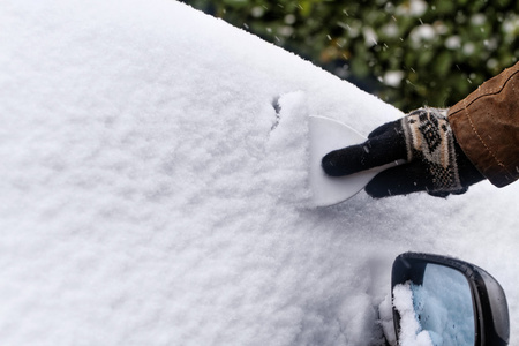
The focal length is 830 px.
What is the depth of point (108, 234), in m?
0.788
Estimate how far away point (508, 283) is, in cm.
96.8
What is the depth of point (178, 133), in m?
0.871
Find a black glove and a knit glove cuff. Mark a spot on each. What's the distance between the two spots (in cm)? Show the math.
Black glove: pixel (413, 148), depth ≈ 97.6 cm
Knit glove cuff: pixel (433, 147), depth ≈ 97.5 cm
Difference across the image ≈ 2.3 cm
Depth difference = 97.6 - 97.5 = 0.1 cm
Straight-line distance = √(difference across the image² + depth difference²) = √(2.3² + 0.1²) = 2.3 cm
